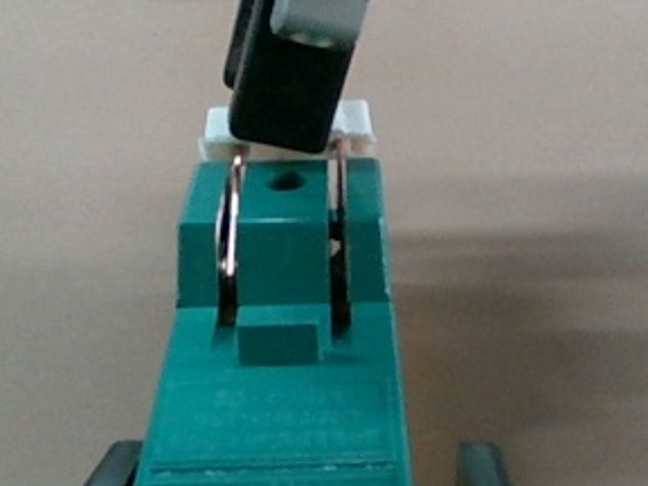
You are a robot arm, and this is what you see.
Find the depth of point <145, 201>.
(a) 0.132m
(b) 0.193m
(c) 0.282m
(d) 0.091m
c
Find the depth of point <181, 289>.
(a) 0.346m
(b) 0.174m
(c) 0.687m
b
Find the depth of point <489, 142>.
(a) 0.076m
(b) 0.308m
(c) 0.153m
b
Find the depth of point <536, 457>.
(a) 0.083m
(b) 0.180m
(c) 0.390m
b
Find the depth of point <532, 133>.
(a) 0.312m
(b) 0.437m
a
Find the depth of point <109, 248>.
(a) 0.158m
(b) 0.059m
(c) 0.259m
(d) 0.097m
c
